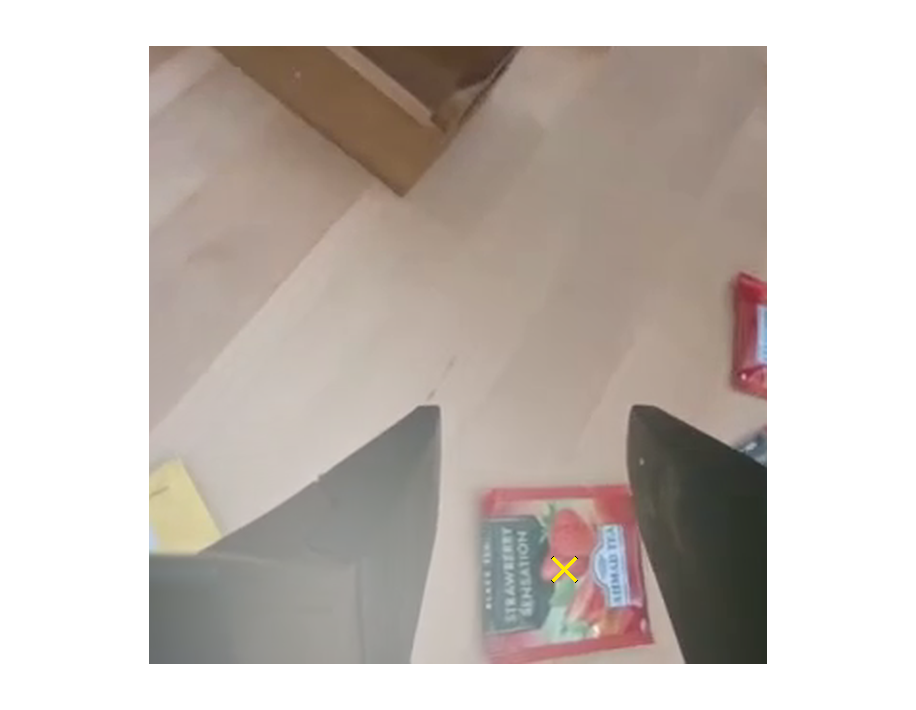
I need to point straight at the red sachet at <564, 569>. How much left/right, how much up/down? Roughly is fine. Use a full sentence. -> Pointing the fingers straight at the red sachet at <564, 569> calls for a shift of 31 mm to the right and 121 mm down.
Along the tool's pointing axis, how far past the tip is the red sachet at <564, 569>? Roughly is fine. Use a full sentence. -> To be level with the red sachet at <564, 569>, the gripper must still advance 104 mm.
